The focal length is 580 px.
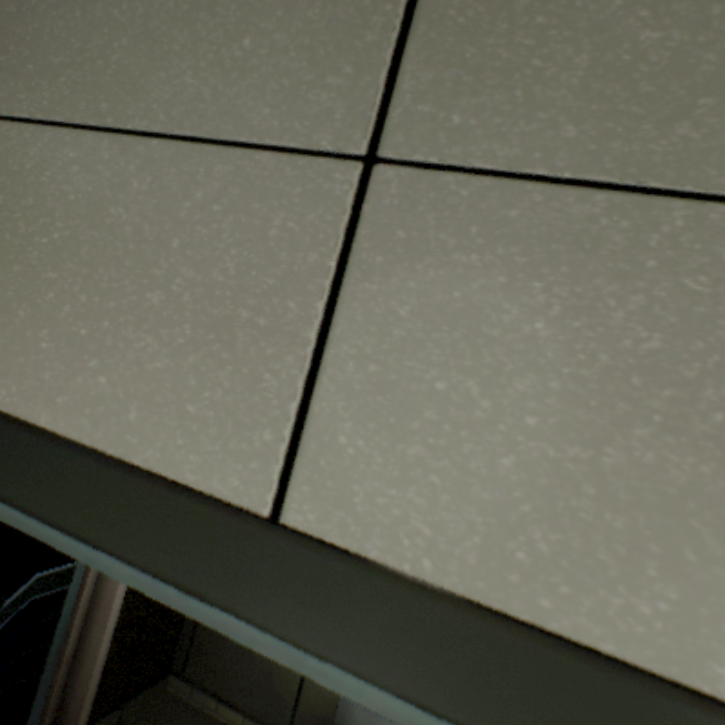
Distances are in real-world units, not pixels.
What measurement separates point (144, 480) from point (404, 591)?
308 millimetres

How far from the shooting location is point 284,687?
3.94 meters

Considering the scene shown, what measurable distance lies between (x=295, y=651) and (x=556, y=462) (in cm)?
32

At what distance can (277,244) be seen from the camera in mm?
658

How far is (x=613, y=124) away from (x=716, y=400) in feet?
0.89

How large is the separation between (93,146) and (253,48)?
0.87ft

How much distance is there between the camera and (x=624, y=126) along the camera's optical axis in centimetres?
56

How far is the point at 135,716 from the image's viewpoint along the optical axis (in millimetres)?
3789

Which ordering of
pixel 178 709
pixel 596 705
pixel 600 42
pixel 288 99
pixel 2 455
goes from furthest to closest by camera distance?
pixel 178 709 → pixel 2 455 → pixel 288 99 → pixel 600 42 → pixel 596 705

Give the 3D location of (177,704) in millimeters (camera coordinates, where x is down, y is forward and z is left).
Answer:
(2175, 4034, 1224)

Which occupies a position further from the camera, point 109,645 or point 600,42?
point 109,645

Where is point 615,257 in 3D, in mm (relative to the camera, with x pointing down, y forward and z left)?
(-103, 554, -235)

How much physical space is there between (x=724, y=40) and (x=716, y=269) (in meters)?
0.22

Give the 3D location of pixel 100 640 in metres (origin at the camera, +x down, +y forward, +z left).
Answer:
(1.49, 3.32, 1.44)

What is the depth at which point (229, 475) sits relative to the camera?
0.65 m

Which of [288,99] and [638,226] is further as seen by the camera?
[288,99]

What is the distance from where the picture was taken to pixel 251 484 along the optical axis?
0.64m

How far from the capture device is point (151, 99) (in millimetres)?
735

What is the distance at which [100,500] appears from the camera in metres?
0.68

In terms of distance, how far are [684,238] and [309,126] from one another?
411 millimetres

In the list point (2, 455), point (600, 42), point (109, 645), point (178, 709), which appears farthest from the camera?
point (178, 709)

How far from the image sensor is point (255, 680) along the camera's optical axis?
13.1 feet
